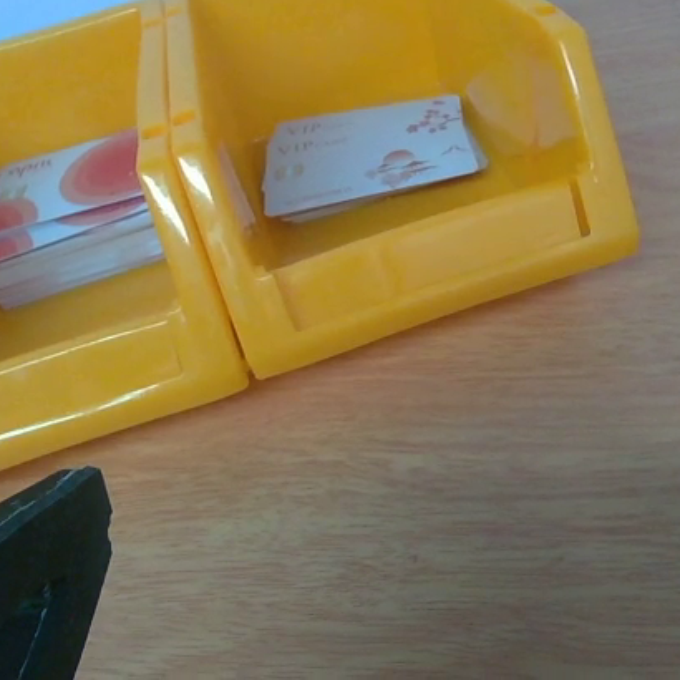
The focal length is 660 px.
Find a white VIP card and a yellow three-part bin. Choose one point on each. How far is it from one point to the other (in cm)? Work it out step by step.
White VIP card: at (334, 158), depth ≈ 27.9 cm
Yellow three-part bin: at (393, 12), depth ≈ 29.2 cm
Difference in the image plane ≈ 7.3 cm
Depth difference = 29.2 - 27.9 = 1.3 cm
Straight-line distance = sqrt(difference in the image plane^2 + depth difference^2) = sqrt(7.3^2 + 1.3^2) = 7.4 cm
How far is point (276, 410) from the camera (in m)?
0.207
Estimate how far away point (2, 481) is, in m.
0.202
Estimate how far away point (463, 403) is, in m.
0.196
